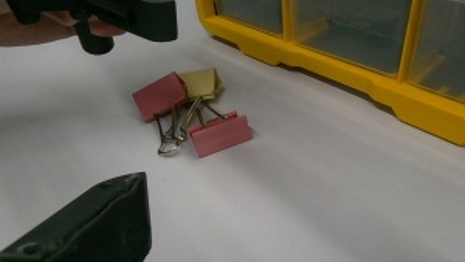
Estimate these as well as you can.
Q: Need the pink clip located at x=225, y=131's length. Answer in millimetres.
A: 40 mm
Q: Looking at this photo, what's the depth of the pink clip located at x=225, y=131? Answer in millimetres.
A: 246 mm
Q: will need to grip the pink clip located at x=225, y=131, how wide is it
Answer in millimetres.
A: 24 mm
